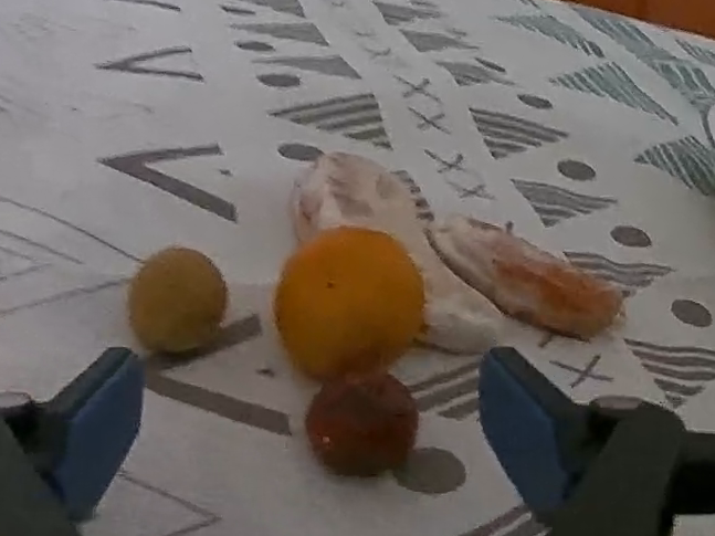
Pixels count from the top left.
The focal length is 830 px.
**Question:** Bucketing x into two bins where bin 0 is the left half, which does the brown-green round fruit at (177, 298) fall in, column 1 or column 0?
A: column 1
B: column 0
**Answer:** B

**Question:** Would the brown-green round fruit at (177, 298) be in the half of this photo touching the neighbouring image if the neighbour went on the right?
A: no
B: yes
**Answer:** A

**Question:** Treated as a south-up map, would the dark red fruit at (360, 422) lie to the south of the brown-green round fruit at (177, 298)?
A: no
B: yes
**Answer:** A

